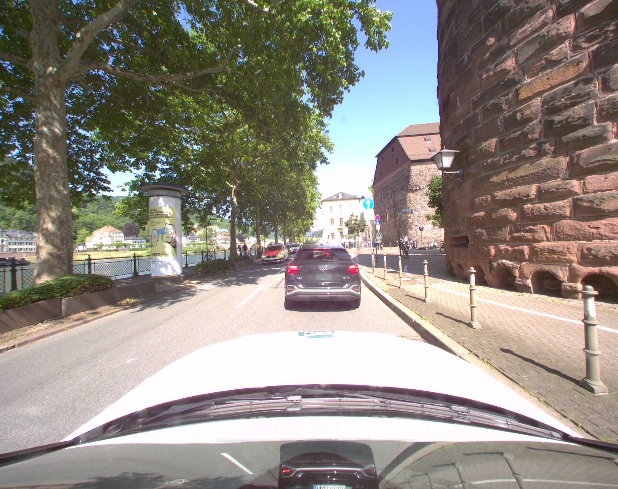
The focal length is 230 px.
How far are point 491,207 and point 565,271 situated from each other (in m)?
1.93

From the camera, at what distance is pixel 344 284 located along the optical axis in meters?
4.94

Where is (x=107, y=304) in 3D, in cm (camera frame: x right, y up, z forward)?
(-572, -167, 642)

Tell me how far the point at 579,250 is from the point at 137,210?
24.4 meters

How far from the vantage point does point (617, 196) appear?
400 centimetres

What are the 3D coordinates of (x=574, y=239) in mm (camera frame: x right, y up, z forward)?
(5044, 63, 4457)

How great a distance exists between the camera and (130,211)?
17.9 metres

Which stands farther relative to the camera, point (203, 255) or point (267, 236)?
point (267, 236)

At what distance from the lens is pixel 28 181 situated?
1109 cm

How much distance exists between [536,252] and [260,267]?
47.6 feet

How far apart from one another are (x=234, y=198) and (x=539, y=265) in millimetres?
18625

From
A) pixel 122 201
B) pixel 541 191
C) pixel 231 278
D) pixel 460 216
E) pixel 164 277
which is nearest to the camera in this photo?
pixel 541 191

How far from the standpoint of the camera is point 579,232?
438 cm

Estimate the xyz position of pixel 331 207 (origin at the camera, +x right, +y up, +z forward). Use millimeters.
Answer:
(5289, 10416, 69266)

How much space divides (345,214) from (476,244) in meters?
63.0

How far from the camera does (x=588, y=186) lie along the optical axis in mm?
4287

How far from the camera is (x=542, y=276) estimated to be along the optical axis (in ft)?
17.0

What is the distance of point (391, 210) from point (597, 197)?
143 ft

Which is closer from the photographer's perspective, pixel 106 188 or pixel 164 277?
pixel 164 277

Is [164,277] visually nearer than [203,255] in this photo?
Yes

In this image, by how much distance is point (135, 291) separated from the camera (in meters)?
7.47

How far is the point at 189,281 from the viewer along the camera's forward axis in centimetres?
1101

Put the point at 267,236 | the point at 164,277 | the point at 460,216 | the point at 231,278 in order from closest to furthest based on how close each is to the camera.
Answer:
the point at 460,216 < the point at 164,277 < the point at 231,278 < the point at 267,236
